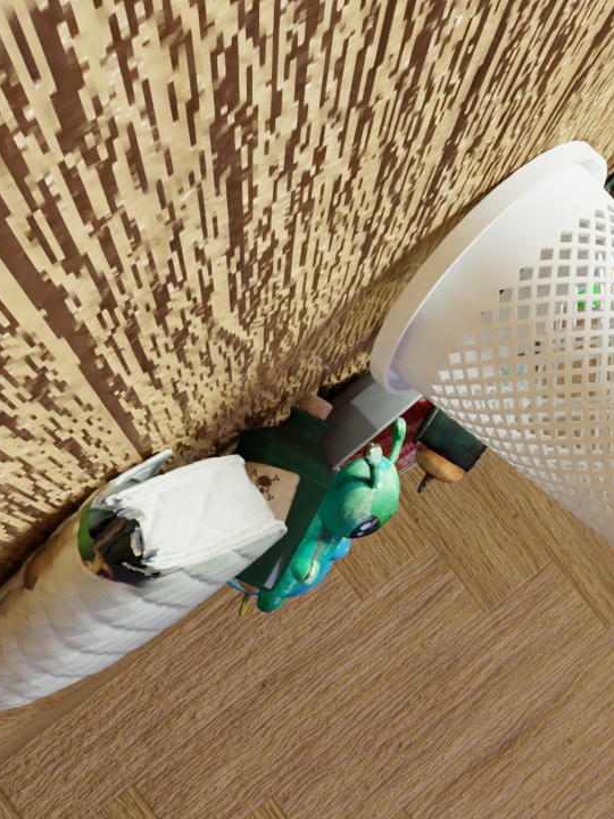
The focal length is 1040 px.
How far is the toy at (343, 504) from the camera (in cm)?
86.0
